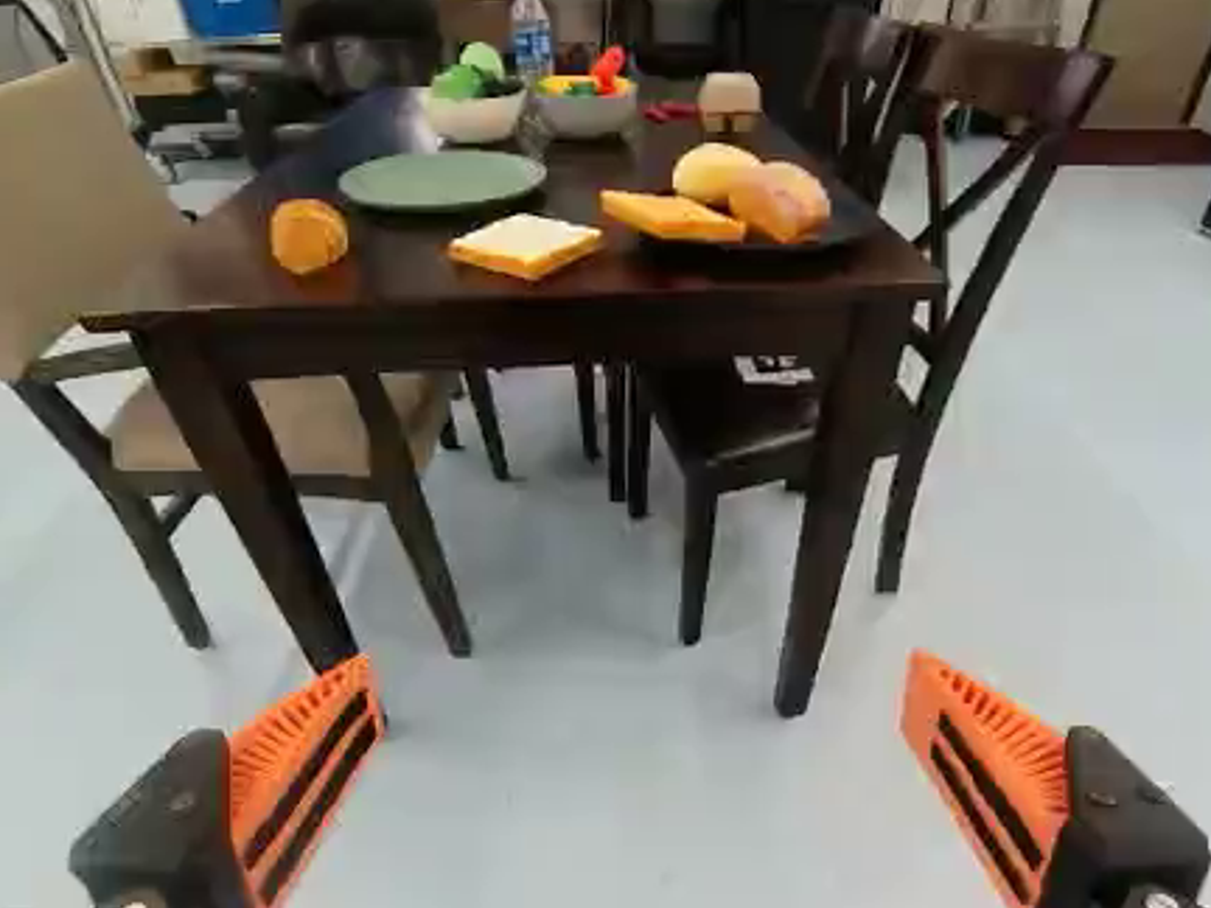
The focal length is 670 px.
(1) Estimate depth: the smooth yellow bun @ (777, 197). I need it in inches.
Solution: 26.5 in or so.
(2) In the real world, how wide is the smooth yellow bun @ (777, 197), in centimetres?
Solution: 7.6 cm
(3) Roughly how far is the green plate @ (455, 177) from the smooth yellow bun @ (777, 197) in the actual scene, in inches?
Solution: It comes to 16.7 in.
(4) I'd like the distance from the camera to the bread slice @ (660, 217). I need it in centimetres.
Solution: That's 65.7 cm.
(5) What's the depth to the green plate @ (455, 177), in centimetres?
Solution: About 84.2 cm from the camera.
